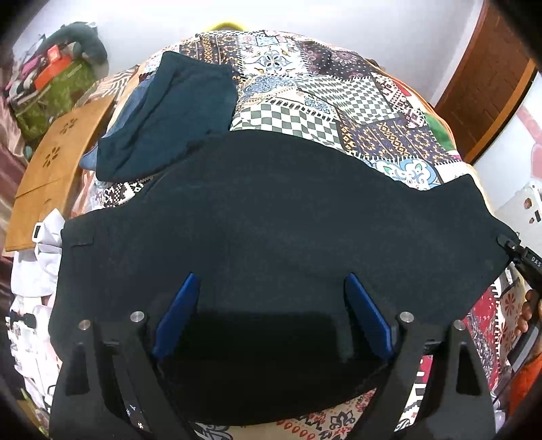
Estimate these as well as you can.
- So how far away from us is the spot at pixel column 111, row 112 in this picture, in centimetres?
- Approximately 43.1cm.
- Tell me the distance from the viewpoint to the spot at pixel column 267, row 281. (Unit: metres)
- That's 0.128m.
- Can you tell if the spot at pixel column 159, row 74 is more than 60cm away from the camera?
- No
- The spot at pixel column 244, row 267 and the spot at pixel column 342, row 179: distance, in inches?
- It comes to 4.7in.
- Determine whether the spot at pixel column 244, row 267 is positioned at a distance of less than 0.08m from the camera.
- No
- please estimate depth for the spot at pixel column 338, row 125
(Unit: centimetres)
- I'd say 31.4cm.
